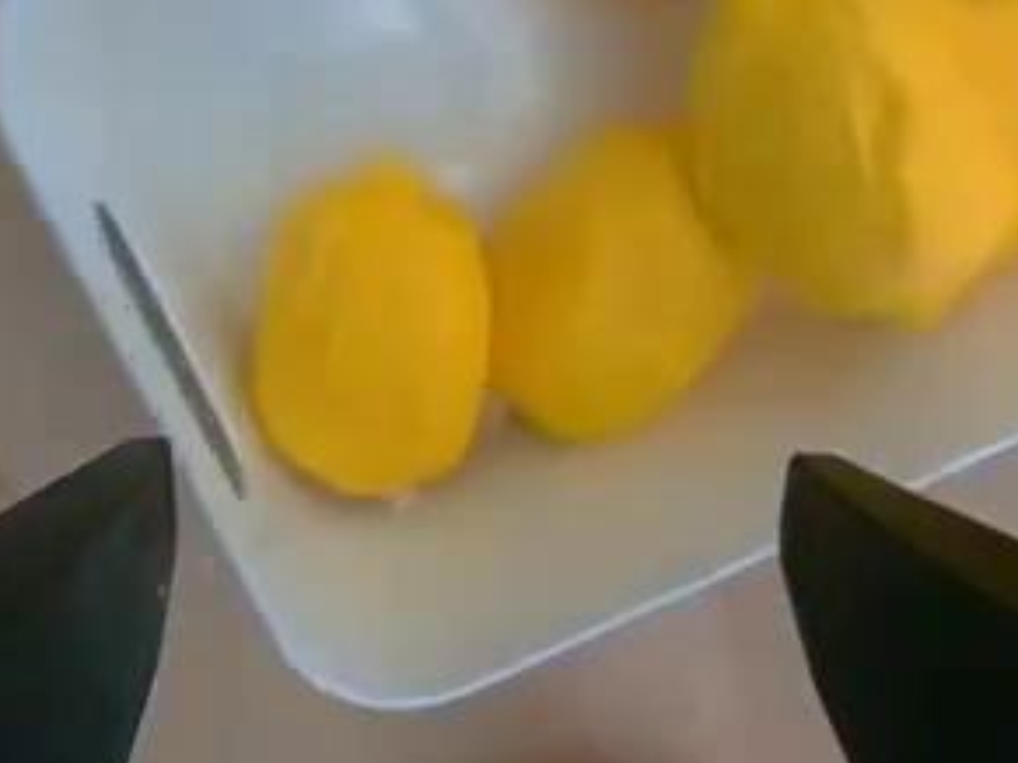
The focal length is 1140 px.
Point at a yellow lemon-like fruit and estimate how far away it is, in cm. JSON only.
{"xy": [617, 285], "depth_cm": 20.4}
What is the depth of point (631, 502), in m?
0.215
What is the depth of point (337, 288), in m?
0.202
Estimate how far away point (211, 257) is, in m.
0.241
